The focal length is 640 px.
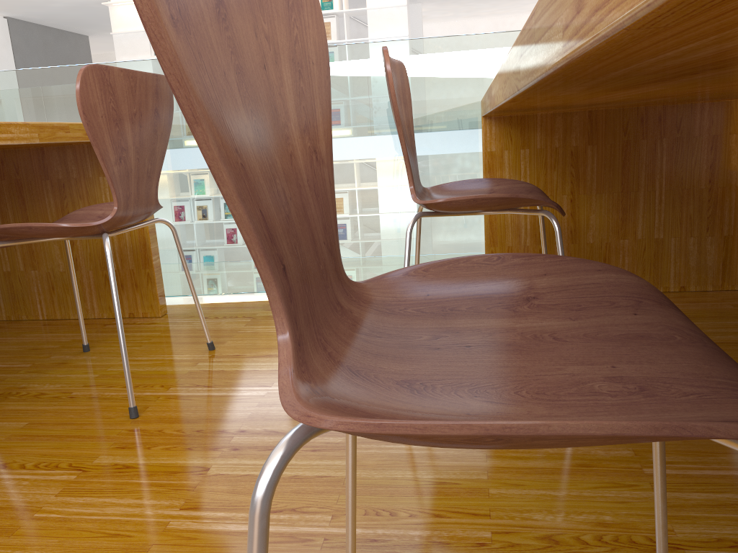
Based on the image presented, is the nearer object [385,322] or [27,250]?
[385,322]

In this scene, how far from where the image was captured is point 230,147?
340 millimetres

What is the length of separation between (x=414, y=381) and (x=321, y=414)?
0.38ft

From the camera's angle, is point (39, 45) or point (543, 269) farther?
point (39, 45)

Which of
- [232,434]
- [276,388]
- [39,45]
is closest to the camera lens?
[232,434]

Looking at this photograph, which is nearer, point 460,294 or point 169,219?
point 460,294

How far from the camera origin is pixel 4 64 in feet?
27.4

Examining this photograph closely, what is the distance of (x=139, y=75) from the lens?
1338 millimetres

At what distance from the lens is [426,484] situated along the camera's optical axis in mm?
980

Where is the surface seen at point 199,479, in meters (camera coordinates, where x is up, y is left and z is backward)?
(-0.33, 0.28, -1.04)

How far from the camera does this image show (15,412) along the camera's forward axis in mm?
1360

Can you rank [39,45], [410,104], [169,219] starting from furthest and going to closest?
[39,45] > [169,219] > [410,104]

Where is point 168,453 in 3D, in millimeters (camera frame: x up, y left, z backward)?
(-315, 356, -1133)

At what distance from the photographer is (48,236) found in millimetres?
1292

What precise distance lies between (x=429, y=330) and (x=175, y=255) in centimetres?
174

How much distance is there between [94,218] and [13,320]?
2.68 ft

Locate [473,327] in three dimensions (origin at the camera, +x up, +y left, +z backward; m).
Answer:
(-0.04, -0.09, -0.54)

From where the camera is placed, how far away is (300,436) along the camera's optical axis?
0.37 meters

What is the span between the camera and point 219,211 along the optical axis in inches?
82.0

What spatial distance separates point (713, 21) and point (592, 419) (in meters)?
0.22

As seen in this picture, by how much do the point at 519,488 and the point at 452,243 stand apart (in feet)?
3.88

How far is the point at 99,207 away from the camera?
1611mm

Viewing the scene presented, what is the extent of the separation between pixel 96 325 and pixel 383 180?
1011mm
